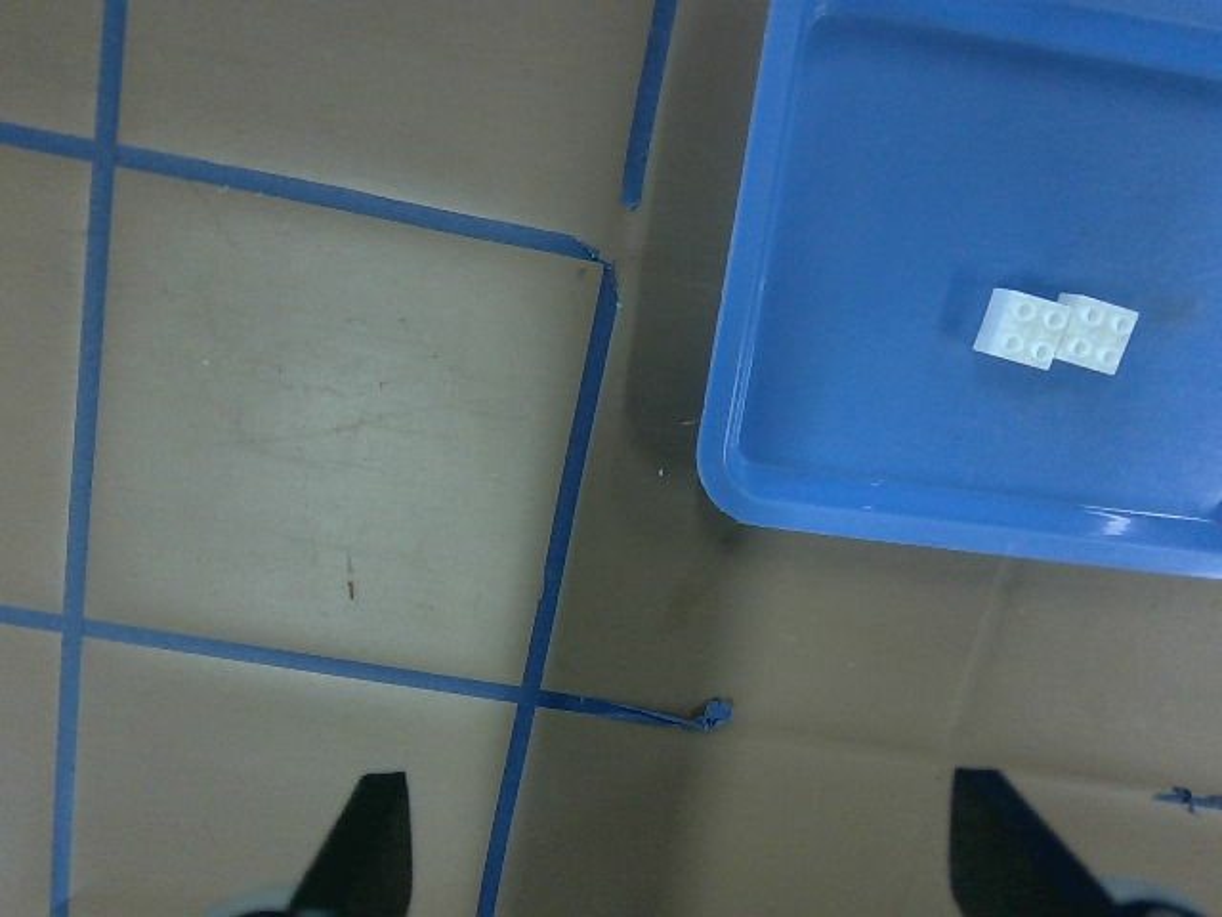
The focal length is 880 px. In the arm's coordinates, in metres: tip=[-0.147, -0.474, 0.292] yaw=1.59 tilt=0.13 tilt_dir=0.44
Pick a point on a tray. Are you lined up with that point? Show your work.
Tray: pixel (898, 512)
Where the gripper would land: (608, 444)
Error right in the picture ~ 0.144 m
Error up in the picture ~ -0.034 m
Picture right, in the arm's axes = (cos(yaw), sin(yaw)) = (cos(1.59), sin(1.59)) = (-0.019, 1.000)
Picture up, in the arm's axes = (-sin(yaw), cos(yaw)) = (-1.000, -0.019)
Move = error right * picture right + error up * picture up = 0.144 * (-0.019, 1.000) + (-0.034) * (-1.000, -0.019) = (0.031, 0.145) m
Goal = tip + move = (-0.147, -0.474) + (0.031, 0.145) = (-0.116, -0.329) m
Length of the move = sqrt(0.031**2 + 0.145**2) = 0.148 m
Lined up (within 0.02 m)? 0.148 >= 0.02, so no
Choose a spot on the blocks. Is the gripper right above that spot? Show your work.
Blocks: pixel (1054, 327)
Where the gripper would land: (608, 444)
Error right in the picture ~ 0.217 m
Error up in the picture ~ 0.057 m
Picture right, in the arm's axes = (cos(yaw), sin(yaw)) = (cos(1.59), sin(1.59)) = (-0.019, 1.000)
Picture up, in the arm's axes = (-sin(yaw), cos(yaw)) = (-1.000, -0.019)
Move = error right * picture right + error up * picture up = 0.217 * (-0.019, 1.000) + 0.057 * (-1.000, -0.019) = (-0.061, 0.216) m
Goal = tip + move = (-0.147, -0.474) + (-0.061, 0.216) = (-0.208, -0.258) m
Length of the move = sqrt((-0.061)**2 + 0.216**2) = 0.224 m
Lined up (within 0.02 m)? 0.224 >= 0.02, so no
